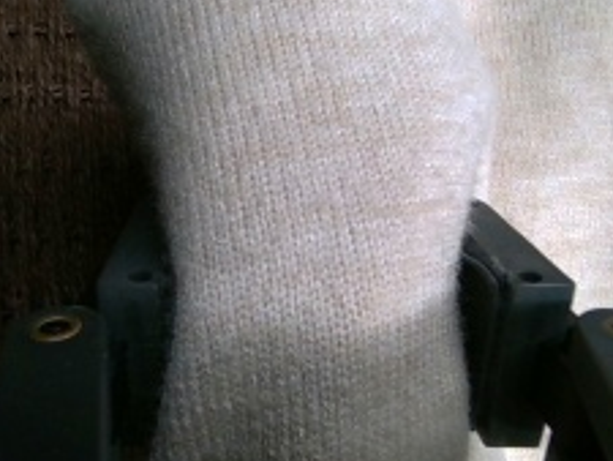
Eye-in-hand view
Looking at pixel column 6, row 252 and pixel column 123, row 334, what sits nearer the lens is pixel column 123, row 334.
The camera's distance to the sweater at pixel column 306, row 246 comes out to 8 centimetres.
The camera is separated from pixel column 153, row 383 by 8 centimetres.
The additional distance from the camera to pixel column 606, row 285, beyond pixel column 222, row 451, is 6 centimetres.
Between pixel column 6, row 426 and pixel column 453, row 380, the one lying at greater depth is pixel column 453, row 380.
